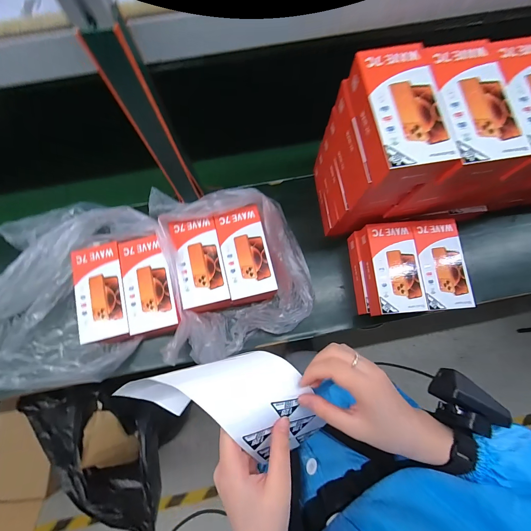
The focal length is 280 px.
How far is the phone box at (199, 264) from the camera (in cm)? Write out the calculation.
Edges: (190, 220), (207, 311)
Physical size ~ 18.6 cm
Apparent size = sqrt((207 - 190)**2 + (311 - 220)**2) = 93 px
Depth = focal length * physical size / apparent size = 280 * 18.6 / 93 = 56.0 cm
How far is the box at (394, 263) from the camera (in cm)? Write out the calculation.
Edges: (384, 223), (398, 313)
Physical size ~ 18.5 cm
Apparent size = sqrt((398 - 384)**2 + (313 - 223)**2) = 91 px
Depth = focal length * physical size / apparent size = 280 * 18.5 / 91 = 56.9 cm
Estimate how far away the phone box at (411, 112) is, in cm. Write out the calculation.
Edges: (384, 48), (415, 167)
Physical size ~ 16.9 cm
Apparent size = sqrt((415 - 384)**2 + (167 - 48)**2) = 123 px
Depth = focal length * physical size / apparent size = 280 * 16.9 / 123 = 38.5 cm
